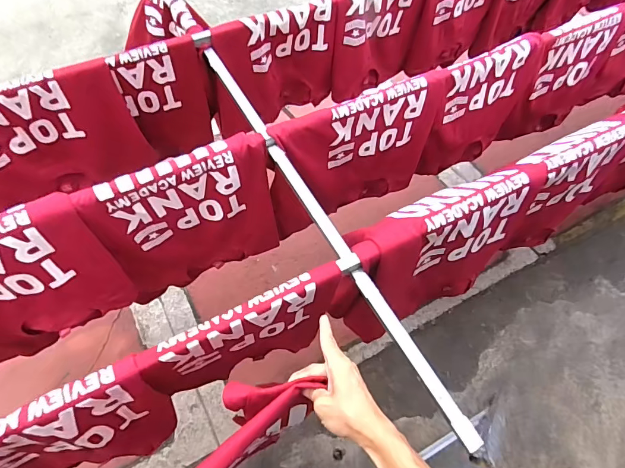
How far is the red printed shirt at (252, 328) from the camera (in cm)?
69.9
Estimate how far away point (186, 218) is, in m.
0.799
